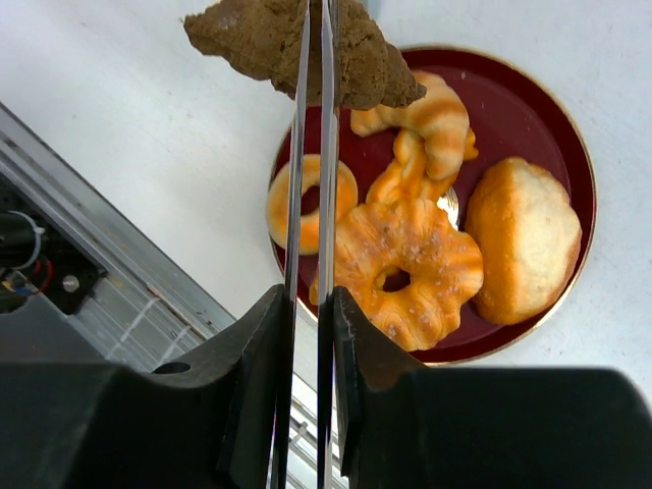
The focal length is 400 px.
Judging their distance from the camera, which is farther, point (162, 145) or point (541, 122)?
point (162, 145)

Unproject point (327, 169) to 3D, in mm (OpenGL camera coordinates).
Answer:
(0, 29, -142)

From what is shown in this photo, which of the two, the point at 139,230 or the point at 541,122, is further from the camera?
the point at 139,230

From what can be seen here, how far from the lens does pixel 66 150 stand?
0.46 m

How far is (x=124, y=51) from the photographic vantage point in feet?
1.46

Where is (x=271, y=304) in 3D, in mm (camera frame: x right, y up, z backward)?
(-17, -16, -123)

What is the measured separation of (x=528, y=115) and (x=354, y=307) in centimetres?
35.3

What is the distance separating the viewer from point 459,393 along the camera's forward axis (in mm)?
33

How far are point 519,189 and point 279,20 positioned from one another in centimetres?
25.0

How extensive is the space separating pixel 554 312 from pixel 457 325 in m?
0.12

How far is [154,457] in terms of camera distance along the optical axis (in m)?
0.05

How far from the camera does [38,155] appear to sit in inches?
18.64

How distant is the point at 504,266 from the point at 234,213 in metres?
0.27

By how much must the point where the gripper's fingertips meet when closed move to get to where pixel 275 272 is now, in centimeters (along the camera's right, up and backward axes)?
(-4.8, -0.7, -27.5)

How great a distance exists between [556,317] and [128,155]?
0.48 m

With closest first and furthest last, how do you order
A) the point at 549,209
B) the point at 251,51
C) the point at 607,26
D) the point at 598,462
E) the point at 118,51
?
the point at 598,462, the point at 251,51, the point at 549,209, the point at 607,26, the point at 118,51

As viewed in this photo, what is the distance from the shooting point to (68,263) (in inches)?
17.94

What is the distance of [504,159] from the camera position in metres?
0.37

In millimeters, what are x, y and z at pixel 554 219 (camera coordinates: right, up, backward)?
(188, 26, -326)

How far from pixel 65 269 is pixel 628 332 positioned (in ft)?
1.95

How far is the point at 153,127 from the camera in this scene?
0.44 meters

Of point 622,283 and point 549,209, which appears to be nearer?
point 549,209

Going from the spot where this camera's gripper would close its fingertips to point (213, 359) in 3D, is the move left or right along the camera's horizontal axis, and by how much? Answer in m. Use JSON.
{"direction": "left", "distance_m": 0.017}

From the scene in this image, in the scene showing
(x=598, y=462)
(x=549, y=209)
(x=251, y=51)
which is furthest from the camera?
(x=549, y=209)

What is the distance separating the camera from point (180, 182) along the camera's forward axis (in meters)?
0.44

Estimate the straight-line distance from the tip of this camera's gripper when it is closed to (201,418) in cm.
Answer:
9.6

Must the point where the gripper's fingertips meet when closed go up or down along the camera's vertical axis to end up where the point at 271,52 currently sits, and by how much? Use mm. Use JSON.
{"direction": "up", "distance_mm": 103}
